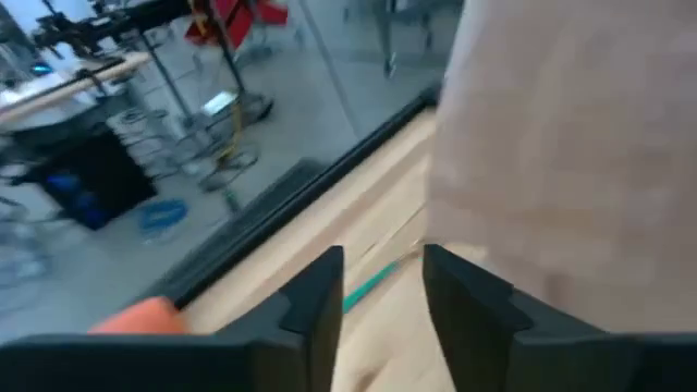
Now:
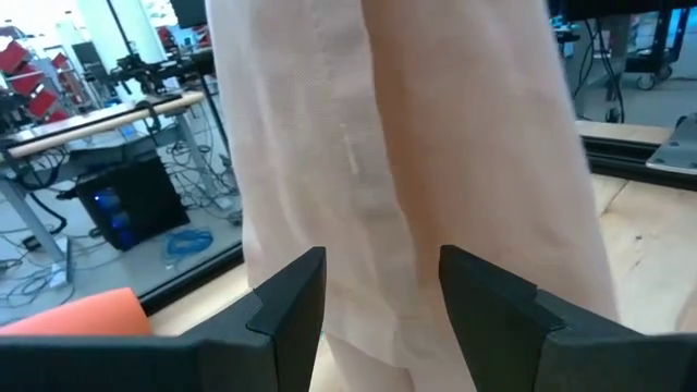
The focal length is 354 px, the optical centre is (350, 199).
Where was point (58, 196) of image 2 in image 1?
[9, 183]
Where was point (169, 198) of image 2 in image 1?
[132, 171]
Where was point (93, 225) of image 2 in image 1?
[54, 209]
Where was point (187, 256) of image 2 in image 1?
[165, 227]
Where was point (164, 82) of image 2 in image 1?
[100, 43]
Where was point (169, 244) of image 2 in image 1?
[142, 218]
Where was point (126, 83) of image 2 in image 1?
[55, 47]
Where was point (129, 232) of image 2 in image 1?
[96, 211]
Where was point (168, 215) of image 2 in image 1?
[135, 188]
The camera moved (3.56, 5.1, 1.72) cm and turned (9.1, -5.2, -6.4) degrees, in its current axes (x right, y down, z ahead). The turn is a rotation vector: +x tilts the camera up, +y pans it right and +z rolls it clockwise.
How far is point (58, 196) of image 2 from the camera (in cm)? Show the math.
Same point in image 1: (9, 183)
Lens distortion: small
With the camera's turn undone = (9, 183) rotated by (-9.1, 5.2, 6.4) degrees = (67, 205)
Disparity in x = 67 − 58 = 9 px, too small to triangulate
Depth ≈ 209.2 cm
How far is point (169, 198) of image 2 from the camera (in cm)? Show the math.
Same point in image 1: (132, 171)
Lens distortion: small
With the camera's turn undone = (132, 171) rotated by (-9.1, 5.2, 6.4) degrees = (176, 206)
Disparity in y = 206 − 198 = 8 px, too small to triangulate
Depth ≈ 232.5 cm
